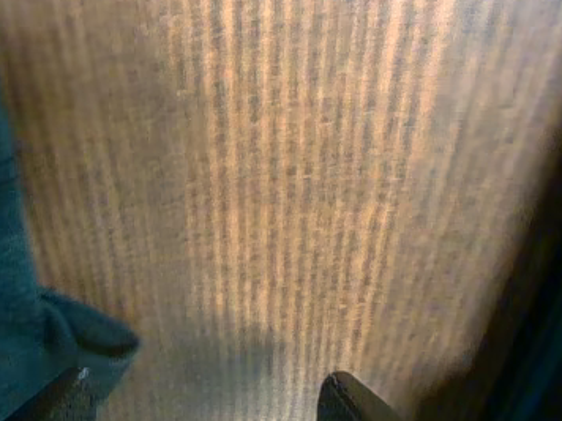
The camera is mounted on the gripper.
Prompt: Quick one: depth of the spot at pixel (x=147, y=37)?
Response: 3.0 in

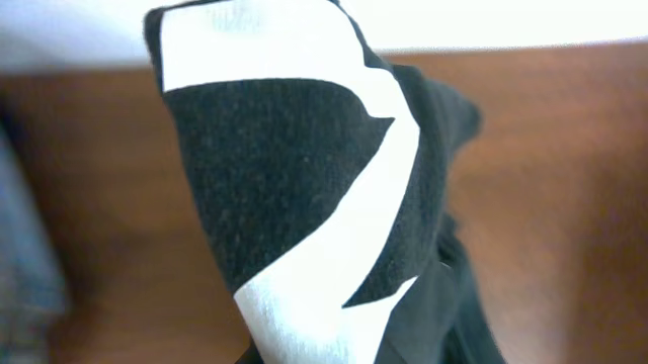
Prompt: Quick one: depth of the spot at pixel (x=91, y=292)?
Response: 8.3 in

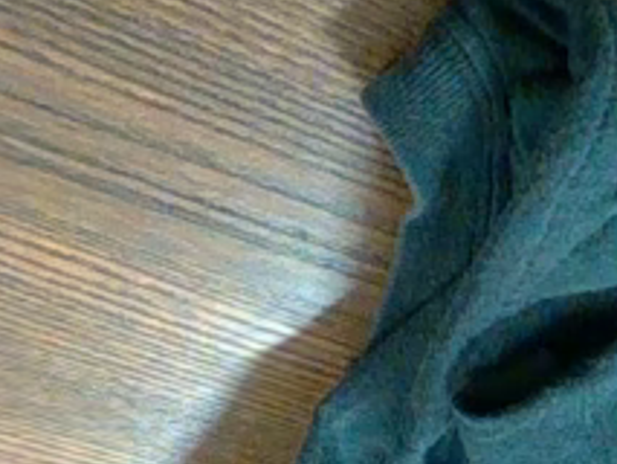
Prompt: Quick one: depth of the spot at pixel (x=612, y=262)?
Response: 7.0 in

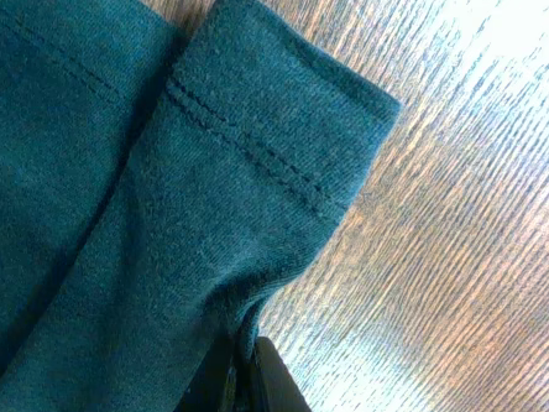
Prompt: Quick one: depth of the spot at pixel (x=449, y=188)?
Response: 4.4 in

